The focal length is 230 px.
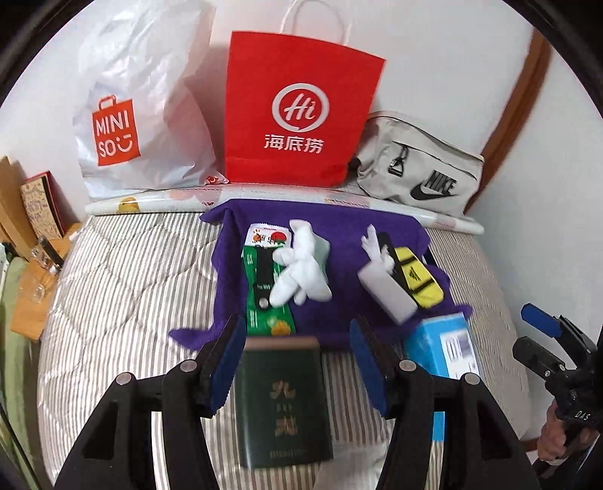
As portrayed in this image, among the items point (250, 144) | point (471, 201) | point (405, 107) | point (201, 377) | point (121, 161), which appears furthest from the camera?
point (471, 201)

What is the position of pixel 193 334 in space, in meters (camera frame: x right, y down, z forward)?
(-0.107, 0.075, 0.214)

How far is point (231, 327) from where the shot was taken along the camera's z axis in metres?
0.10

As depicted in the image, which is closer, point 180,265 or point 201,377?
point 201,377

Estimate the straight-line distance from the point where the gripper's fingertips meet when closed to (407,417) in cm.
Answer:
8.7

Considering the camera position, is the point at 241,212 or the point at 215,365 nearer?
the point at 215,365

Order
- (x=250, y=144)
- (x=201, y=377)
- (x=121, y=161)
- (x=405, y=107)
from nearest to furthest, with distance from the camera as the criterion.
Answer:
1. (x=201, y=377)
2. (x=121, y=161)
3. (x=250, y=144)
4. (x=405, y=107)

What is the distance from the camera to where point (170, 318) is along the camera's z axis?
0.796ft

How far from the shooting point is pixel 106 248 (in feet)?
0.89

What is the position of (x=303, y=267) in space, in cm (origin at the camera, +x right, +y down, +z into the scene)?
(0.6, 0.5, 22.9)

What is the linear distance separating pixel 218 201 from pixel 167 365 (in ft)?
0.77

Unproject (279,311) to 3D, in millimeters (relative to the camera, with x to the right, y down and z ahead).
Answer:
(-21, 57, 262)

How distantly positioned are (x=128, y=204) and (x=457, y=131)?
765 millimetres

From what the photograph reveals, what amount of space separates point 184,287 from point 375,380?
261mm

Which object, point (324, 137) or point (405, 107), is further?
point (405, 107)

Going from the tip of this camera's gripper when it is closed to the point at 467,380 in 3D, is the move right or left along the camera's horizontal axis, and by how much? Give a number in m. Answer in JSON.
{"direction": "right", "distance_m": 0.062}

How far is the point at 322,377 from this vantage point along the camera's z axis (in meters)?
0.19

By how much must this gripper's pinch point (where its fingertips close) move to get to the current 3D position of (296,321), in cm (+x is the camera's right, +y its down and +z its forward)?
(-0.2, 3.6, 13.7)

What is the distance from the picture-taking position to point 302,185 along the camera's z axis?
41.7 centimetres

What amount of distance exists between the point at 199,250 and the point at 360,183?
33.8cm

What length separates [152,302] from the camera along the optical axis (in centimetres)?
24.8

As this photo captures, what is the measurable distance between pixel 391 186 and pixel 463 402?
0.42m

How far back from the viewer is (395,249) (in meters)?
0.34

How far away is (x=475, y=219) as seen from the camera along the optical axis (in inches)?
23.49

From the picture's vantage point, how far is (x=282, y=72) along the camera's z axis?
241mm

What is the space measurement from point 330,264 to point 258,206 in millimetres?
134

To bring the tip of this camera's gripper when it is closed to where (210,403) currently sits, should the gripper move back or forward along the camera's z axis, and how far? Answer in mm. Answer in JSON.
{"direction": "back", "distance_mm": 70}
